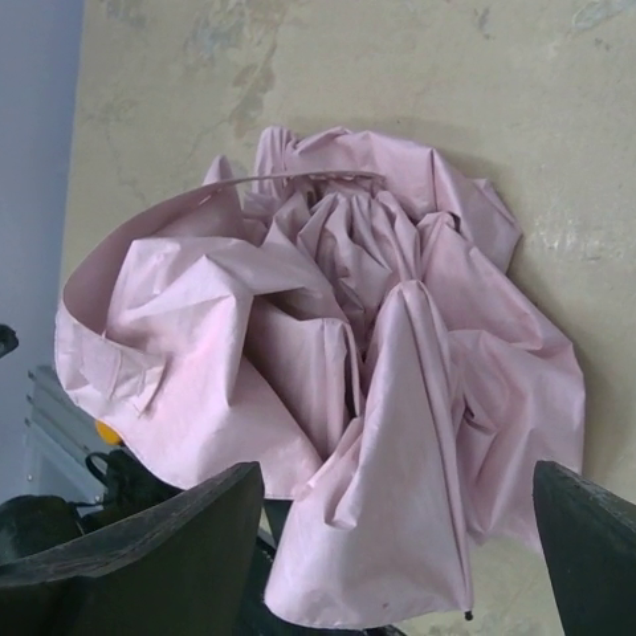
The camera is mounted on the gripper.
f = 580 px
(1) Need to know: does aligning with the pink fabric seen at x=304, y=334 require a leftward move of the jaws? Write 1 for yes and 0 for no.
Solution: 1
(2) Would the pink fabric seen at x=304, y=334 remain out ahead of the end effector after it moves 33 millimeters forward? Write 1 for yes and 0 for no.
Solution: 1
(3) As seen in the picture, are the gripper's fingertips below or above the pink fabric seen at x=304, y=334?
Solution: below
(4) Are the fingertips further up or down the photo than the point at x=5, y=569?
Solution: up
